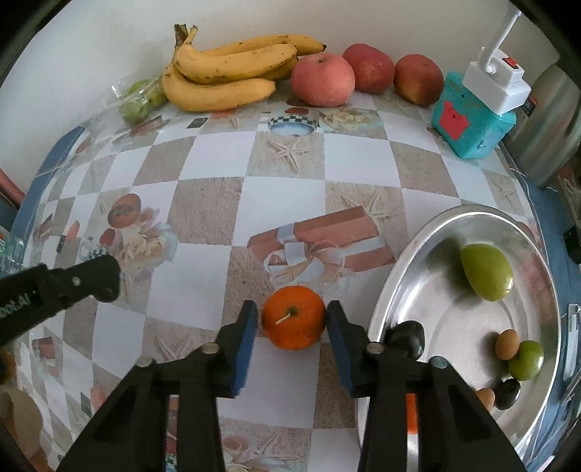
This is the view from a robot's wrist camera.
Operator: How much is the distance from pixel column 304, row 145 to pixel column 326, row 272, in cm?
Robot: It comes to 11.9 centimeters.
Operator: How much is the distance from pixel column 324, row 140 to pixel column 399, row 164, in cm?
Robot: It comes to 7.4 centimeters.
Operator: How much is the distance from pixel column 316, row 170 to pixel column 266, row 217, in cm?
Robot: It comes to 5.9 centimeters.
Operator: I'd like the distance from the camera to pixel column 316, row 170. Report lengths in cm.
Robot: That's 17.6 centimeters.
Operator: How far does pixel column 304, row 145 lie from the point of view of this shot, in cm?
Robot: Close to 18.8 centimeters.
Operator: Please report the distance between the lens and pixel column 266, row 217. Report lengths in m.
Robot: 0.163 meters or so.
